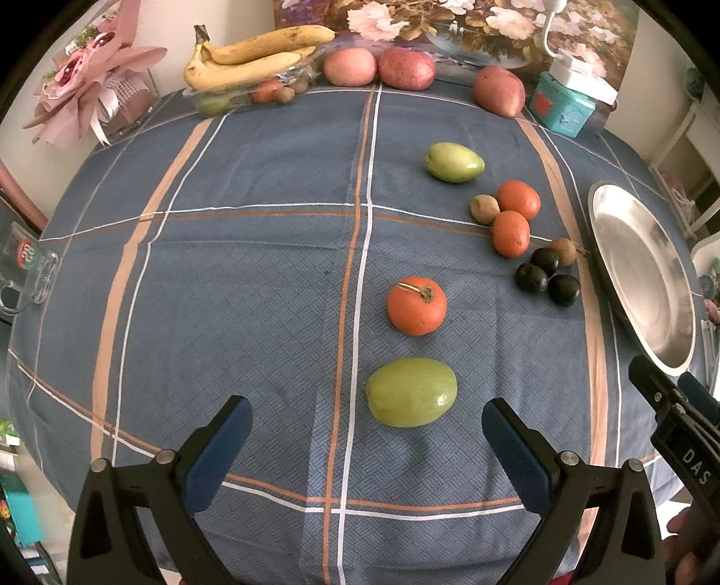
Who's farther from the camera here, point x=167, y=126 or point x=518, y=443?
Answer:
Point x=167, y=126 is the farther one.
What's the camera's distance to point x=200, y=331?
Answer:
It's 177 mm away.
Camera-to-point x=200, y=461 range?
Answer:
About 63 mm from the camera.
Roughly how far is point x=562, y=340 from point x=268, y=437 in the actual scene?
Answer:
Estimated: 226 mm.
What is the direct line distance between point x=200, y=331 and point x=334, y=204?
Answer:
I'd say 144 mm.
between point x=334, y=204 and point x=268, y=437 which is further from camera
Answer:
Probably point x=334, y=204.
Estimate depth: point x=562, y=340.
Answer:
It's about 177 mm away.
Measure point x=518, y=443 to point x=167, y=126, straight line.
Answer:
roughly 545 mm
